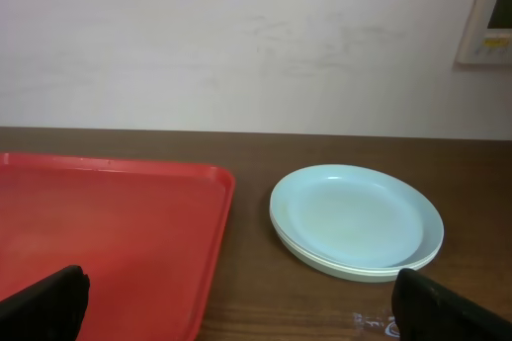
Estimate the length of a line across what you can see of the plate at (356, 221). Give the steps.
Real span ≈ 18.3 cm
Edges: (269, 202), (441, 244)
Span in pixels = sqrt((441 - 269)^2 + (244 - 202)^2) = 177 px
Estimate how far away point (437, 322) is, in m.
0.07
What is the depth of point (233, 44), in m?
0.52
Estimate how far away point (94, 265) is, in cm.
32.6
